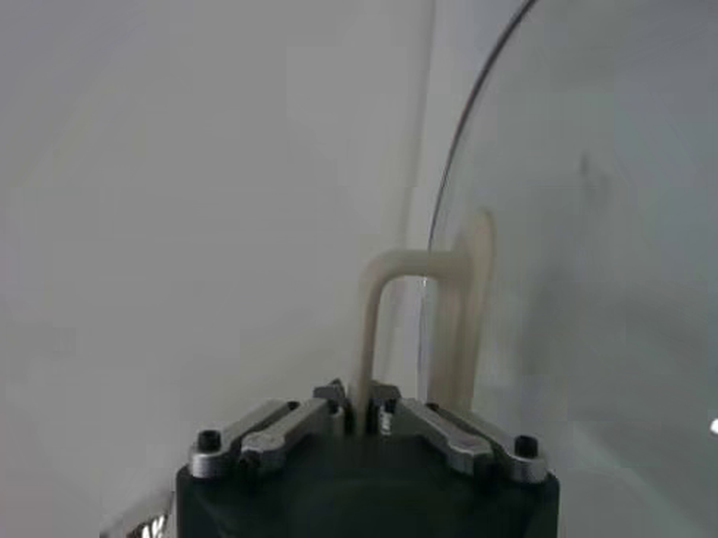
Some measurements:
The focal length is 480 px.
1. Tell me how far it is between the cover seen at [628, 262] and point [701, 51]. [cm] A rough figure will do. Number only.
7
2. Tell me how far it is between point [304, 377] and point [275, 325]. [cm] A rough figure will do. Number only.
7
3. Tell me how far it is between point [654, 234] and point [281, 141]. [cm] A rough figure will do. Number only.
33
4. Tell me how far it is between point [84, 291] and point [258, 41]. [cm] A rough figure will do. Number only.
29
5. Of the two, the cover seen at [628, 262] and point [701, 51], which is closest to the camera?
point [701, 51]
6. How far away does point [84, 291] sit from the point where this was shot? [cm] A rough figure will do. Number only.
46
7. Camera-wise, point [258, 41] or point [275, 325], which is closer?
point [258, 41]
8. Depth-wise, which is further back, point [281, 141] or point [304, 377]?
point [304, 377]
